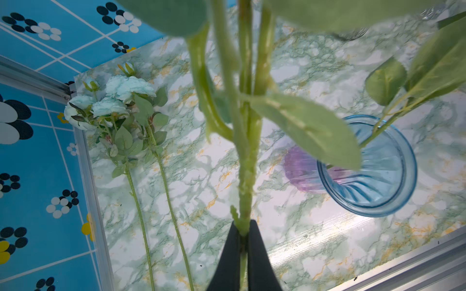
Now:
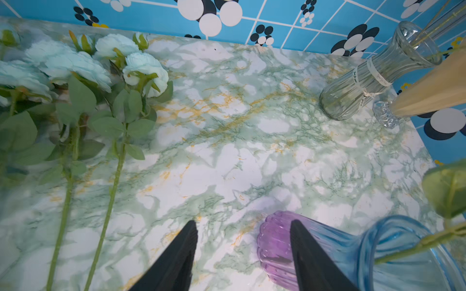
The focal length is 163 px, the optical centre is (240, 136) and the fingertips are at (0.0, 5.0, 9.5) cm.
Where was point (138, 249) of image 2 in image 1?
[208, 187]
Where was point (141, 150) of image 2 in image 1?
[188, 129]
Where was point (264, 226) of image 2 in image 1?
[289, 155]
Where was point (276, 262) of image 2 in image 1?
[303, 176]
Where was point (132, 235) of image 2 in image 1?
[201, 180]
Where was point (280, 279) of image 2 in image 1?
[310, 186]
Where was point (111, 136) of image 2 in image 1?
[168, 125]
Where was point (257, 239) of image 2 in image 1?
[285, 167]
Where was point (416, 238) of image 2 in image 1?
[371, 126]
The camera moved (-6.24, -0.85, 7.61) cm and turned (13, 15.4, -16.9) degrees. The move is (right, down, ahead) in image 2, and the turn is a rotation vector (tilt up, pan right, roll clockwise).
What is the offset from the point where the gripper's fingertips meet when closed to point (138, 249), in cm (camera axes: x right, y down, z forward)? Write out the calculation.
Match in image 1: (208, 187)
Lens distortion: small
With the camera's turn undone = (208, 187) rotated by (-13, -15.4, 16.9) degrees = (129, 218)
Parallax in y = 218 - 249 = -31 px
Pixels from centre = 218 - 136 = 82 px
Depth = (focal length * move down - pixels from centre * move ahead) / parallax = (163 * (-0.85) - 82 * 7.61) / (-31) = (-138.55 - 624.02) / (-31) = -762.57 / (-31) = 24.6 cm
Right of the camera: about -15.5 cm
Down from the camera: about 16.0 cm
Offset = (right, down, depth) - fingertips = (-15.5, 16.0, 24.6) - (0.0, 5.0, 9.5) = (-15.5, 11.0, 15.1) cm
Is that point where the fingertips would close? no
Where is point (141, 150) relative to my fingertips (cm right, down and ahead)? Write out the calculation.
Match in image 1: (188, 129)
Lens distortion: small
With the camera's turn undone = (188, 129) rotated by (-13, -15.4, 16.9) degrees = (133, 143)
Parallax in x = 133 - 141 = -8 px, too small to triangulate
Depth by eye: about 26.6 cm
Right of the camera: about -16.3 cm
Down from the camera: about 2.2 cm
Offset = (right, down, depth) - fingertips = (-16.3, 2.2, 26.6) - (0.0, 5.0, 9.5) = (-16.3, -2.8, 17.1) cm
Is that point where the fingertips would close? no
